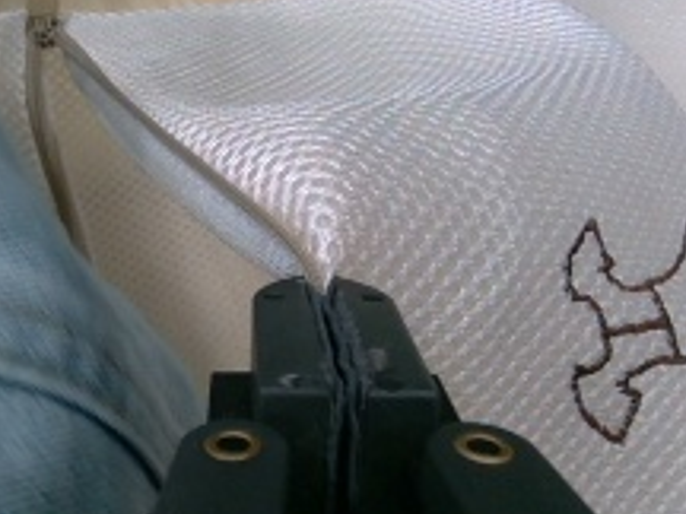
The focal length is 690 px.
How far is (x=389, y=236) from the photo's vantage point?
147mm

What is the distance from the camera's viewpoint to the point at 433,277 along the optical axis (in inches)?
6.04

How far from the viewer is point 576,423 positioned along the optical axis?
173 mm

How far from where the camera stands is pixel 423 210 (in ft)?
0.521

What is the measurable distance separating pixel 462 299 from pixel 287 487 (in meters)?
0.100

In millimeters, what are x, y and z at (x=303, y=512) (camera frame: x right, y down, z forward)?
(-5, 29, 78)

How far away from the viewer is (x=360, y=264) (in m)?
0.138

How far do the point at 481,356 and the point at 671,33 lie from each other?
249 millimetres

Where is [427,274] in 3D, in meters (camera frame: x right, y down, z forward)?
(0.018, 0.004, 0.153)

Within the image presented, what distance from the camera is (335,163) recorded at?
0.478ft

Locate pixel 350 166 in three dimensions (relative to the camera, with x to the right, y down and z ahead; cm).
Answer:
(0.1, -1.9, 14.8)

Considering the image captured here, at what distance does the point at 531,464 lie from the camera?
70 mm

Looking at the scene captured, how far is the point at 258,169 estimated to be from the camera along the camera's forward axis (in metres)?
0.149

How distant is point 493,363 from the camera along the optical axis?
163mm

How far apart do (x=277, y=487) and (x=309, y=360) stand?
22mm

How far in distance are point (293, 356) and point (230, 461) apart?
2.0cm
